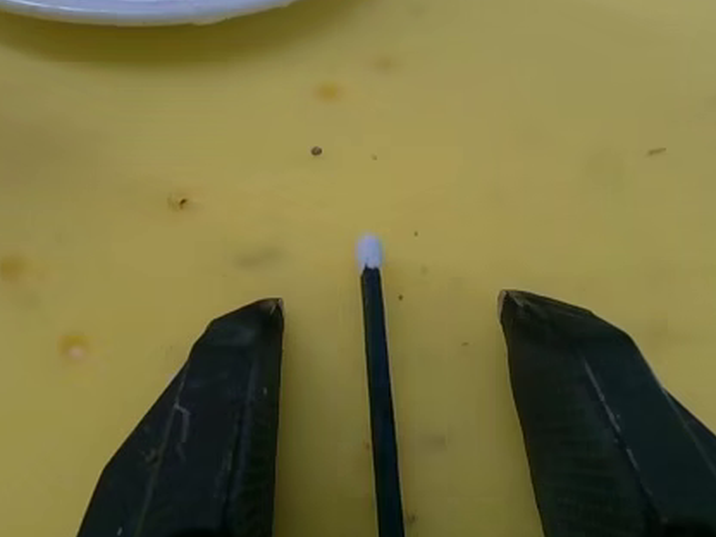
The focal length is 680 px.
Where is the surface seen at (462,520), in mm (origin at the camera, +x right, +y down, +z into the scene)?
(14, 35, 94)

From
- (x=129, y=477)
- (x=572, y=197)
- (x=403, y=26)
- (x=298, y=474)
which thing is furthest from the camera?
(x=403, y=26)

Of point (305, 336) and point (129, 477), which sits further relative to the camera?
point (305, 336)

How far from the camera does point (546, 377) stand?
0.086 metres

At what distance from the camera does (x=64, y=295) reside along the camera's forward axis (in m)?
0.110

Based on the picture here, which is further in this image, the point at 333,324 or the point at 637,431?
the point at 333,324

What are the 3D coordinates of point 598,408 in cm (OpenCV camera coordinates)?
(2.5, 1.5, 7.1)

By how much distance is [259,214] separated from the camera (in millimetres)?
126

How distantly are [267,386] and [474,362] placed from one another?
40mm

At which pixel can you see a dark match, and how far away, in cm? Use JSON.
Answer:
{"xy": [381, 413], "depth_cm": 9.9}

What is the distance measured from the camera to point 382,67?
0.525ft

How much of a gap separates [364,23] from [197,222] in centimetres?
7.8

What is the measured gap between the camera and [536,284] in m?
0.121

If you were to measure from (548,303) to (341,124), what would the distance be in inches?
2.66

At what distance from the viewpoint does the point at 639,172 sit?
0.478 ft

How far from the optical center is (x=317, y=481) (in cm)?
9.5

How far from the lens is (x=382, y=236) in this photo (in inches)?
4.91
